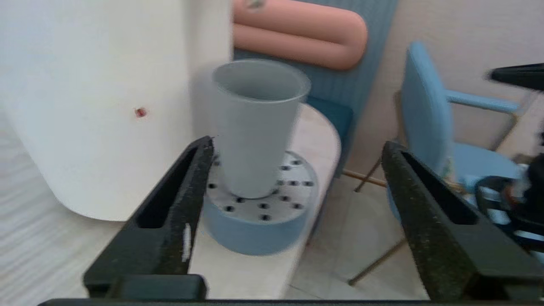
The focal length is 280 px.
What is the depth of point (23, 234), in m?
0.276
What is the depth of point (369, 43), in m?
1.032
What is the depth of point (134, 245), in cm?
7.1
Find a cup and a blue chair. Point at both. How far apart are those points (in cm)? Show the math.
Cup: pixel (259, 128), depth ~ 21.5 cm
Blue chair: pixel (429, 128), depth ~ 61.5 cm
Difference in the image plane ~ 36.8 cm
Depth difference = 61.5 - 21.5 = 40.0 cm
Total distance = sqrt(difference in the image plane**2 + depth difference**2) = sqrt(36.8**2 + 40.0**2) = 54.4 cm
